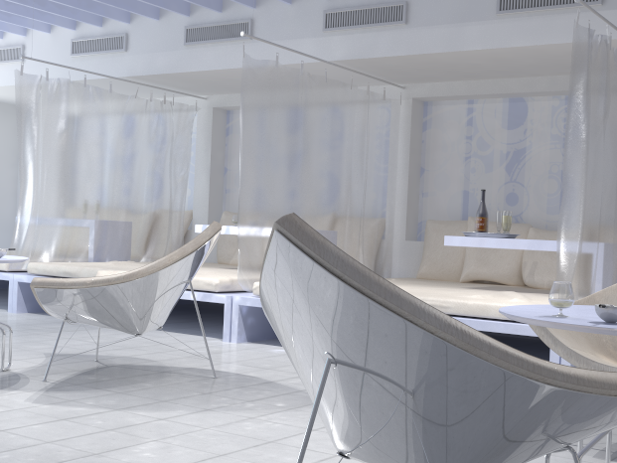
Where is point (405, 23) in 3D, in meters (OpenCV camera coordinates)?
(0.68, -1.45, 6.15)

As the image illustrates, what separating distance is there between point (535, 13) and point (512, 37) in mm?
207

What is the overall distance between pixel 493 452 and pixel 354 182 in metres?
5.14

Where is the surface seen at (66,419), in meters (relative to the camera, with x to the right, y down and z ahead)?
(-0.88, 0.69, 3.28)

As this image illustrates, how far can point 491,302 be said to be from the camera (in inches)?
184

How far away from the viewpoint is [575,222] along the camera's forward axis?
4.47m

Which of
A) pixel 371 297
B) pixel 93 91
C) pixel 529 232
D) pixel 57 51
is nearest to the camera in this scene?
pixel 371 297

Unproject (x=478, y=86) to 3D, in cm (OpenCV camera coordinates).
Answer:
(134, -115, 692)

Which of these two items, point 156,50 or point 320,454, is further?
point 156,50

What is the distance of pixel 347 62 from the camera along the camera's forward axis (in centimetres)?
654

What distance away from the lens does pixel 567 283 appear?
2239 mm

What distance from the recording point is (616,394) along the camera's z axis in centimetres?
164

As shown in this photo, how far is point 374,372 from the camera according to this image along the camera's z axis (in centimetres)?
171

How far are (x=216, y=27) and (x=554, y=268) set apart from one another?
3.29 m

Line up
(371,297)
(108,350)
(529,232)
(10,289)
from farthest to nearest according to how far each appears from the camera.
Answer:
(10,289), (529,232), (108,350), (371,297)

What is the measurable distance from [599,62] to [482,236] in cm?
144

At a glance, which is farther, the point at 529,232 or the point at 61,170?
the point at 61,170

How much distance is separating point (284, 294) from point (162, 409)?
1.87 metres

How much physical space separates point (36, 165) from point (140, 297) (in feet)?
11.3

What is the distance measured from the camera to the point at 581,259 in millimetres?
4619

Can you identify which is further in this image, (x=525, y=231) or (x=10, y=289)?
(x=10, y=289)

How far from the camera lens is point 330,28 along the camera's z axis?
6525mm

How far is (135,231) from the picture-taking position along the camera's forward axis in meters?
7.96
